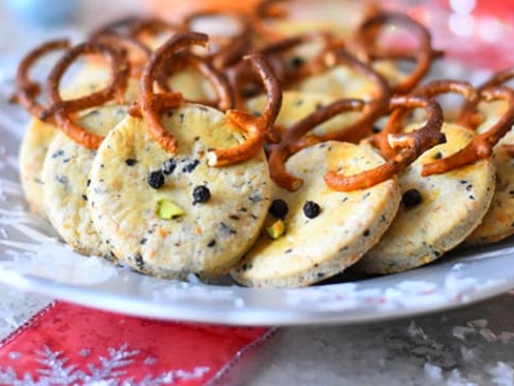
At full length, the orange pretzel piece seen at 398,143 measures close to 4cm.
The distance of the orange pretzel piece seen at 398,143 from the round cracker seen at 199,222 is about 6cm.
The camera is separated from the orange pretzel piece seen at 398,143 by 41cm.
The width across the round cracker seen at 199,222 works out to 5cm.
